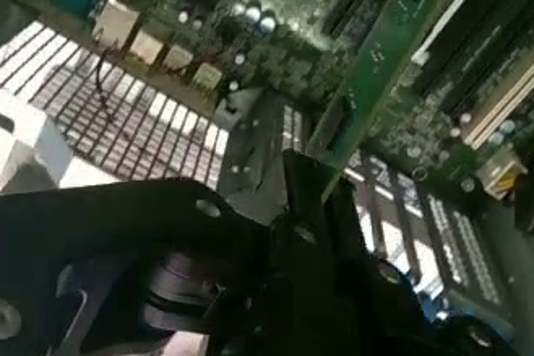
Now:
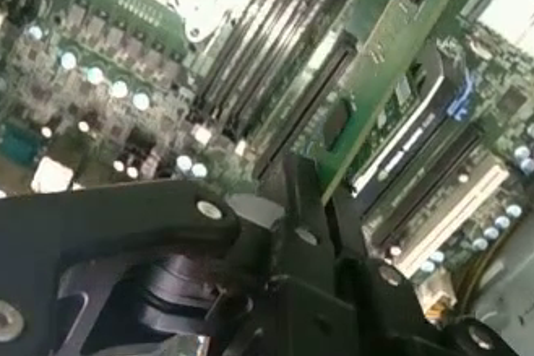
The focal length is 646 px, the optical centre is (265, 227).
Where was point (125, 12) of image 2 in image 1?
out of view
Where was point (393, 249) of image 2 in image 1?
[463, 117]
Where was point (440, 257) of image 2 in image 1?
[510, 127]
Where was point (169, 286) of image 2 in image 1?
moved
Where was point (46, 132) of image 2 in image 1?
out of view
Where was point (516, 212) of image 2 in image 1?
out of view
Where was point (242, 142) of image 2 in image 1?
out of view
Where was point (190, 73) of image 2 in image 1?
out of view
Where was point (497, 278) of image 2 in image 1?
out of view
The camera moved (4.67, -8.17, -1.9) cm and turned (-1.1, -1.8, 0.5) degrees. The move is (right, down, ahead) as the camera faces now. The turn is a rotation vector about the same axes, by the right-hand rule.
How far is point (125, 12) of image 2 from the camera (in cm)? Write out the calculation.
Match in image 1: out of view, so can't triangulate
Estimated depth ≈ 31.6 cm
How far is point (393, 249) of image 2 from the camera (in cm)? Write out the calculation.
Match in image 1: (463, 117)
Lens distortion: small
With the camera's turn undone = (463, 117) rotated by (1.1, 1.8, -0.5) degrees = (485, 101)
Parallax in y = 101 - 249 = -148 px
Pixels from centre = 101 - 227 = -126 px
Depth = (focal length * move down - pixels from centre * move ahead) / parallax = (646 * (-8.17) - (-126) * (-1.9)) / (-148) = (-5277.82 - 239.4) / (-148) = -5517.22 / (-148) = 37.3 cm
